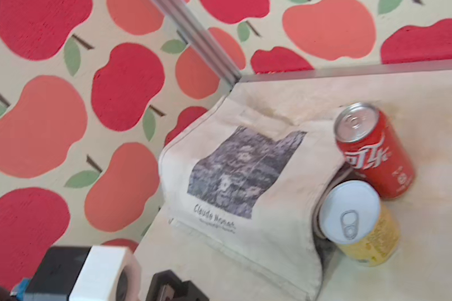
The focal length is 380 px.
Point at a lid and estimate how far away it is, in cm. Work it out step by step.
Position in the image: (349, 213)
Endpoints: (331, 240), (368, 184)
Size in the image = sqrt((368 - 331)**2 + (240 - 184)**2) = 67 px
Real size ~ 7.4 cm
Distance = focal length * real size / size in the image = 380 * 7.4 / 67 = 42.0 cm
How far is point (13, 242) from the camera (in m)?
0.68
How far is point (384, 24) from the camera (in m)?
0.61
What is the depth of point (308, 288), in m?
0.47
